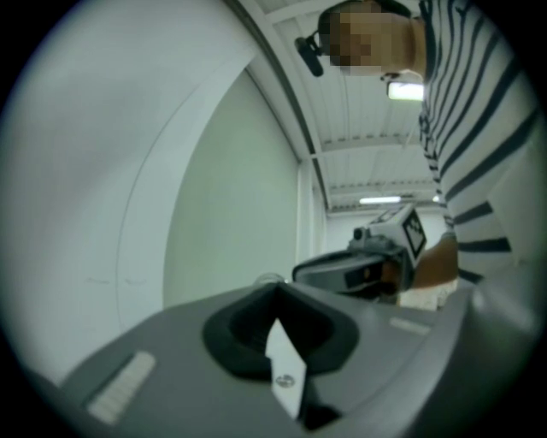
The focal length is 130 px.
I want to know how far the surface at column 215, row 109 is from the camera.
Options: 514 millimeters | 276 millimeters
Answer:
514 millimeters
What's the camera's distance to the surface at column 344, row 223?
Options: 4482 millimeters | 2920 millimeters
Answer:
4482 millimeters
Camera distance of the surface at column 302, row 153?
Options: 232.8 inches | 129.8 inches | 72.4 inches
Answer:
72.4 inches
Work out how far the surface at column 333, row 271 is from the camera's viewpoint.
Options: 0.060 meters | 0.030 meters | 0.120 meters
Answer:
0.120 meters
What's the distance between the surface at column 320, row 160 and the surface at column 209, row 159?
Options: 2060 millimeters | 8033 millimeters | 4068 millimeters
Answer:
2060 millimeters
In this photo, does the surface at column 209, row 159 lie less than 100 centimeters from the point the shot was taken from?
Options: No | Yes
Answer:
Yes
